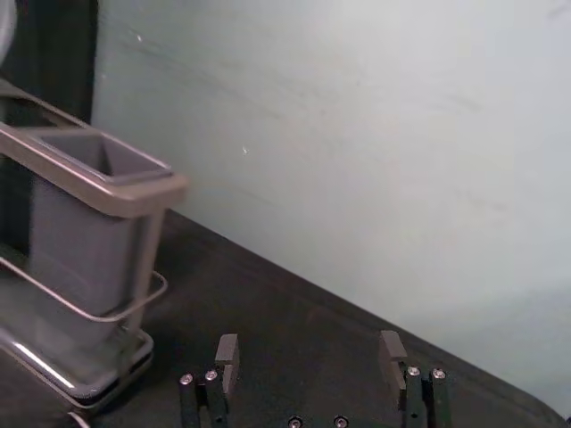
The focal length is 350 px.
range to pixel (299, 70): 69.7 cm
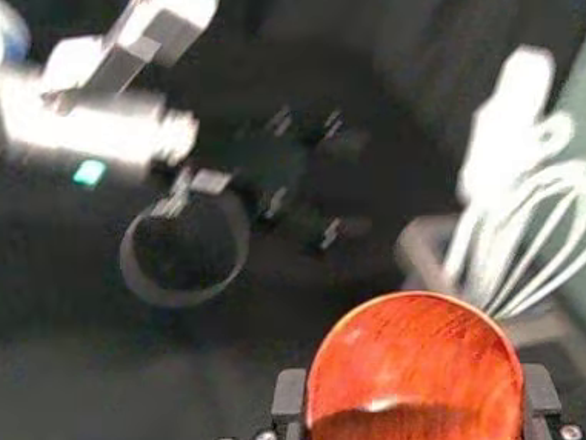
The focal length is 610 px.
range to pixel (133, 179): 41.6 cm
